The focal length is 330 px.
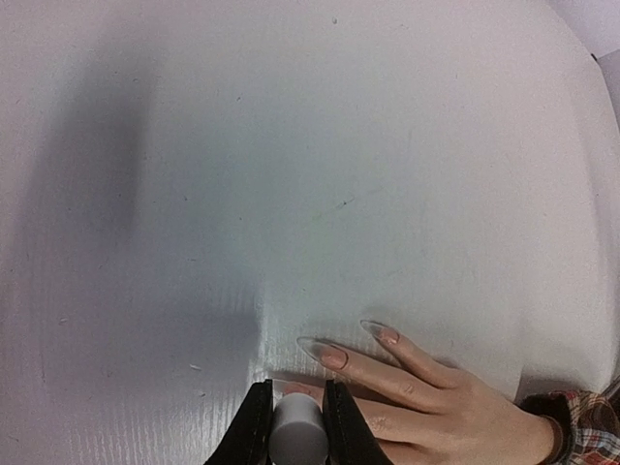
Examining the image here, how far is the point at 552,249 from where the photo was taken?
0.837ft

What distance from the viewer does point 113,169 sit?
12.4 cm

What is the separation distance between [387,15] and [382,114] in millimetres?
91

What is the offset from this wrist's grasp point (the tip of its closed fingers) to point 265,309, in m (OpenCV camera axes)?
(-0.016, -0.015, 0.049)

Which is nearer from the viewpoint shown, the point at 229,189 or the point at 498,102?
the point at 229,189

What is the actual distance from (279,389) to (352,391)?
0.123 ft

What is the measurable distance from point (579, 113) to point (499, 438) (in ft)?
1.56

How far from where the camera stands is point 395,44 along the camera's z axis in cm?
19.9

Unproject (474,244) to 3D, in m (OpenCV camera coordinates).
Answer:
(0.117, 0.012, 0.203)

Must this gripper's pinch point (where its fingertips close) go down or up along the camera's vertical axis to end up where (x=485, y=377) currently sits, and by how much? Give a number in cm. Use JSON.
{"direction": "down", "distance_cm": 5.8}

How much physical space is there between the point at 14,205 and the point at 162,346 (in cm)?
9.0

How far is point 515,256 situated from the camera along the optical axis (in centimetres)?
22.4

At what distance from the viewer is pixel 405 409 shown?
14.5 cm

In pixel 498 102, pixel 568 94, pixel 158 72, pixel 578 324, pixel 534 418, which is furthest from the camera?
pixel 568 94

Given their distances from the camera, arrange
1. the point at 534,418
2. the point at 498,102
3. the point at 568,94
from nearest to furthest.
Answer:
the point at 534,418, the point at 498,102, the point at 568,94

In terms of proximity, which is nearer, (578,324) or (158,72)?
(158,72)

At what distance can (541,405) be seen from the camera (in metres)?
0.19

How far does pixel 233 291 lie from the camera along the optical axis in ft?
0.46

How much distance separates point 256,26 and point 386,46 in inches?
3.54

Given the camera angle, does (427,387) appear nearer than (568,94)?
Yes

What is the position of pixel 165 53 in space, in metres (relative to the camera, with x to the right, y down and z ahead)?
(-0.067, -0.085, 0.137)

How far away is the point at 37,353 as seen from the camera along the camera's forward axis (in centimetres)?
10.0

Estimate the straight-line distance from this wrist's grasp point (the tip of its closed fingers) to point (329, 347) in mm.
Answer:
55

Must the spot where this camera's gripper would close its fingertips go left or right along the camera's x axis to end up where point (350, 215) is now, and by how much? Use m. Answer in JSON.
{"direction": "right", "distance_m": 0.024}

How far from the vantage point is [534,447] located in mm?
159

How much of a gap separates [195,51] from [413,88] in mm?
139

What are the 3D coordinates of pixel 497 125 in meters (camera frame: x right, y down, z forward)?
(0.165, -0.085, 0.236)
